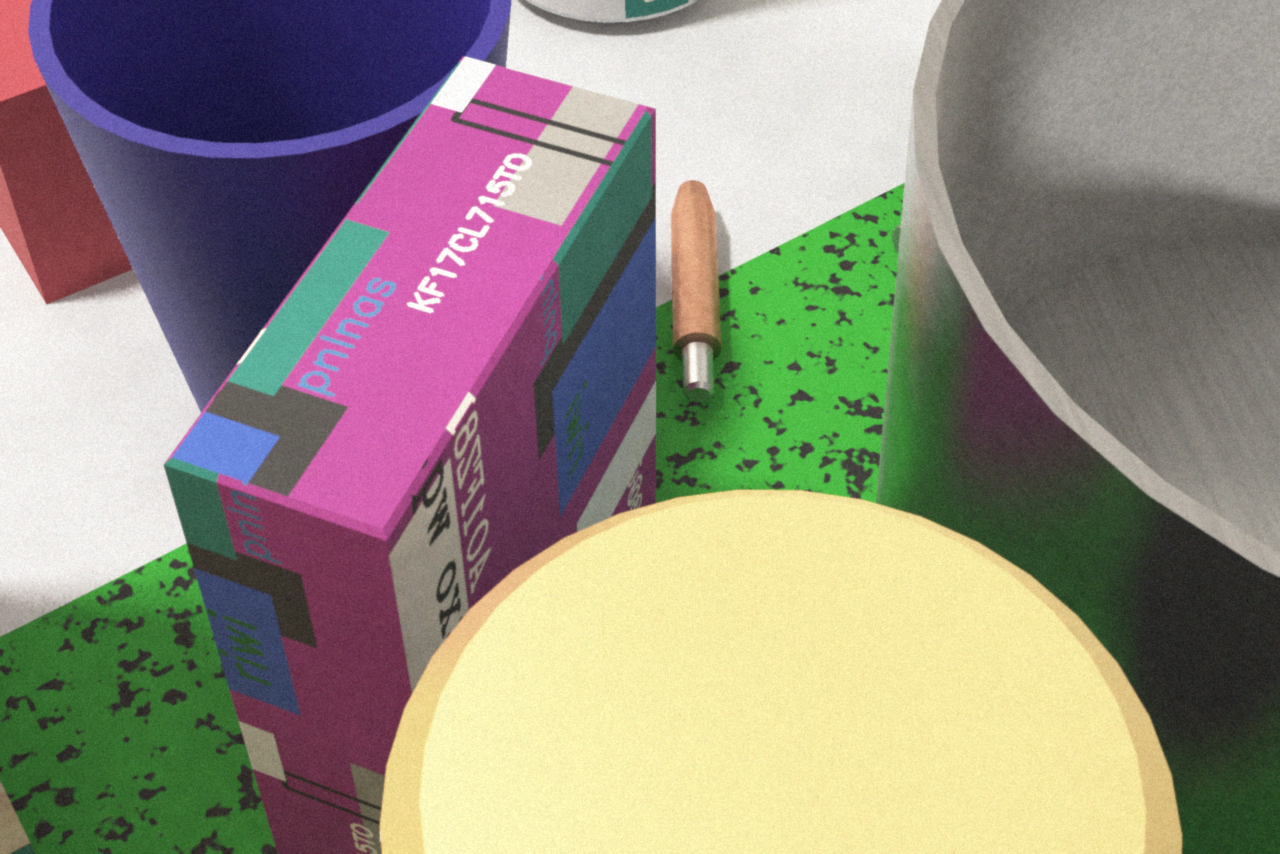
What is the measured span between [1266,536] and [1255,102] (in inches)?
3.11

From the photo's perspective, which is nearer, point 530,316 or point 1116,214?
point 530,316

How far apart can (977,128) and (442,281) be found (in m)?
0.107

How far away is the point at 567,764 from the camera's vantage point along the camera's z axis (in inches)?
7.32

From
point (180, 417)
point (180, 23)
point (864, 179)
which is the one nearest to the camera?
point (180, 23)

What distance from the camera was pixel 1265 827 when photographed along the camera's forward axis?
9.88 inches

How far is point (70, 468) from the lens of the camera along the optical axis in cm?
35.4

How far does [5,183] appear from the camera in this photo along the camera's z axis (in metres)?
0.357

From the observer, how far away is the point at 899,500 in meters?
0.299

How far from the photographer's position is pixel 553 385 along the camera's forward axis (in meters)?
0.262

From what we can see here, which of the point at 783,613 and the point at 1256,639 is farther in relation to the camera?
the point at 1256,639

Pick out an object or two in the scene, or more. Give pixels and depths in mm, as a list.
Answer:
- plug (695, 288): 367 mm

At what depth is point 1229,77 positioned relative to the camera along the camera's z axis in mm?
352

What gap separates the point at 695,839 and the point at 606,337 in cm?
11.0

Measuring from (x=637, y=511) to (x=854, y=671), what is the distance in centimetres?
3.0

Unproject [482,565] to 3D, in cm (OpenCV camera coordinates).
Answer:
(-2.0, 1.8, 25.7)

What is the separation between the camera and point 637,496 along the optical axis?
1.051ft

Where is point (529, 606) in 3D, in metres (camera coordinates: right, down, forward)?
(-0.011, 0.018, 0.198)
